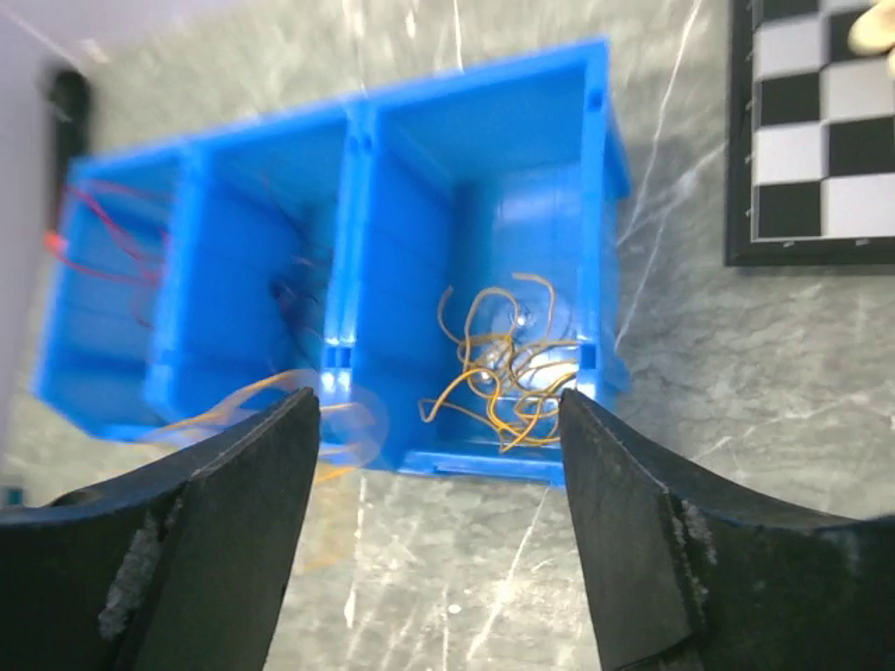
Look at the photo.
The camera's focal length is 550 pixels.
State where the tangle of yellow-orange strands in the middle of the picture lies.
The tangle is inside the rightmost blue bin.
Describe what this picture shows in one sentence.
Two dark gripper fingers are above a row of blue bins, one holding yellow-orange strands, with a black-and-white checkered board nearby on a grey marbled surface.
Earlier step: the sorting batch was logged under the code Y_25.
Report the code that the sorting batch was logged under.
Y_25
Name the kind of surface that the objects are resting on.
A grey marble-patterned surface
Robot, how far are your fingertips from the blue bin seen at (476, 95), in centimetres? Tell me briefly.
The distance from the fingertips to the blue bin seen at (476, 95) is 24.0 centimetres.
